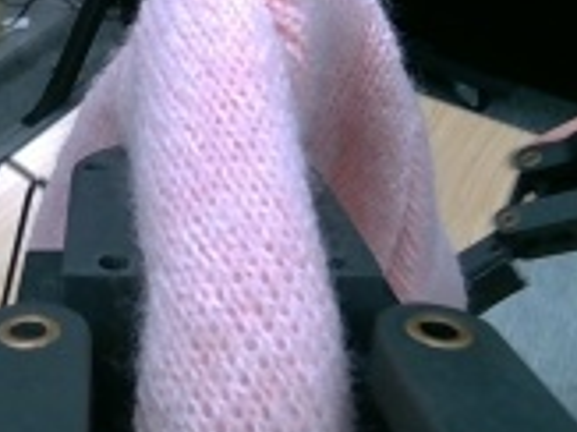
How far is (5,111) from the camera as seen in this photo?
5.089 ft

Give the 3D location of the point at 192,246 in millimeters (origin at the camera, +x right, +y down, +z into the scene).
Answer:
(-10, 3, 80)

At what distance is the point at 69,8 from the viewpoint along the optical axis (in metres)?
1.831

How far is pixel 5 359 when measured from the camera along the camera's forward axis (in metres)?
0.065

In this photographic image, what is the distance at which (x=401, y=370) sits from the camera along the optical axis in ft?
0.237

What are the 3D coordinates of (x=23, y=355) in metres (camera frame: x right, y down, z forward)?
(-0.024, 0.013, 0.066)

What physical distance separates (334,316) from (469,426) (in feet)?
0.064

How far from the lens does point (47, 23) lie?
5.866 feet

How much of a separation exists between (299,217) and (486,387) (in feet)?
0.079

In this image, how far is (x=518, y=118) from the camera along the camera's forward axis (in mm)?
1584

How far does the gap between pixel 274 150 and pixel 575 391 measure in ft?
1.486

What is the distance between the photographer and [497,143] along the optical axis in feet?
2.142

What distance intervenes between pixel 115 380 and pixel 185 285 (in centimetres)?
1.3

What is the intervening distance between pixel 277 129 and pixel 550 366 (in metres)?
0.456

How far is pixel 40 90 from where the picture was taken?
160.6 centimetres

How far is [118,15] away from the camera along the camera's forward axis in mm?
1778

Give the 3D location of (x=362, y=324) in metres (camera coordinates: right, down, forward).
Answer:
(0.007, 0.011, 0.086)
